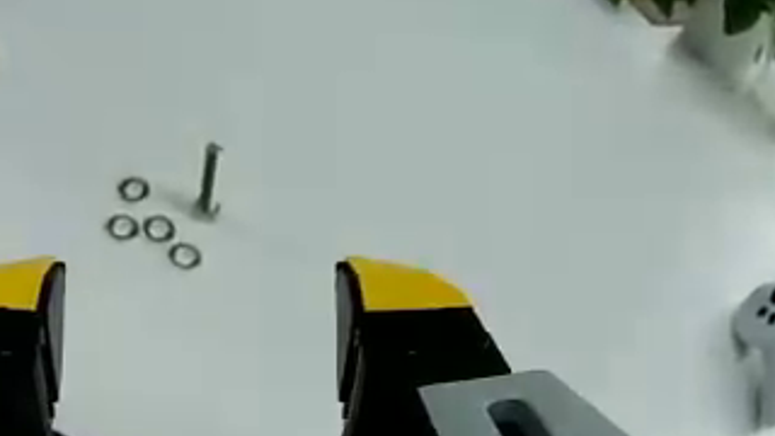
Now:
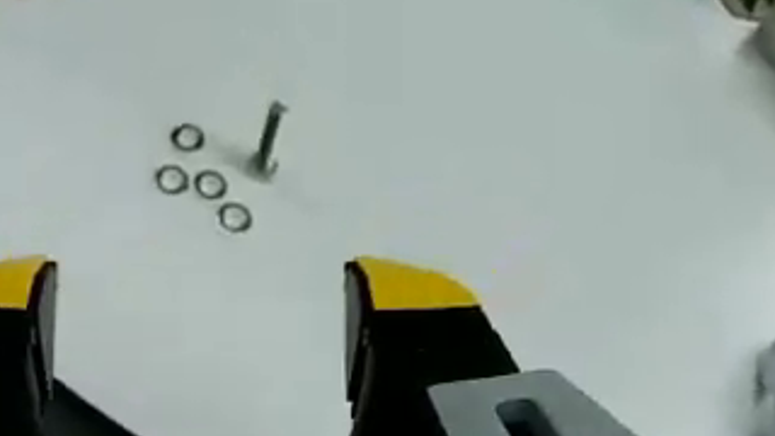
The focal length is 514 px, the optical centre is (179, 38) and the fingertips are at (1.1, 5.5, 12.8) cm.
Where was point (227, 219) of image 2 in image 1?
[178, 258]
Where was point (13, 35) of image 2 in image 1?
out of view
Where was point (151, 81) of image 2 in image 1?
[94, 140]
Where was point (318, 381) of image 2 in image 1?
[287, 398]
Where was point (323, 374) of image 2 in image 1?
[292, 391]
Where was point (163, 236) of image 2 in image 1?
[118, 279]
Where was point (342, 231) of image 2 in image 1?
[289, 258]
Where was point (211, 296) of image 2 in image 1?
[172, 329]
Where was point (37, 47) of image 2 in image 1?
out of view
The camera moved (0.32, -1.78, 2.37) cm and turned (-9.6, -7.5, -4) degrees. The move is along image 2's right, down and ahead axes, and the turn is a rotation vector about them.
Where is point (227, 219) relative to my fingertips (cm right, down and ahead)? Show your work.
Match in image 1: (178, 258)
Lens distortion: too large to triangulate
Depth ≈ 25.9 cm
Right of the camera ≈ 2.5 cm
Down from the camera ≈ 9.6 cm
Offset = (right, down, depth) - fingertips = (2.5, 9.6, 25.9) - (1.1, 5.5, 12.8) = (1.4, 4.1, 13.1) cm
Would the fingertips close on that exact spot? no
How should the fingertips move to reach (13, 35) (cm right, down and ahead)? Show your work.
Match in image 1: out of view, so can't triangulate
Depth ≈ 34.4 cm
Right of the camera ≈ -11.6 cm
Down from the camera ≈ -0.2 cm
Offset = (right, down, depth) - fingertips = (-11.6, -0.2, 34.4) - (1.1, 5.5, 12.8) = (-12.7, -5.7, 21.6) cm
Would the fingertips close on that exact spot? no
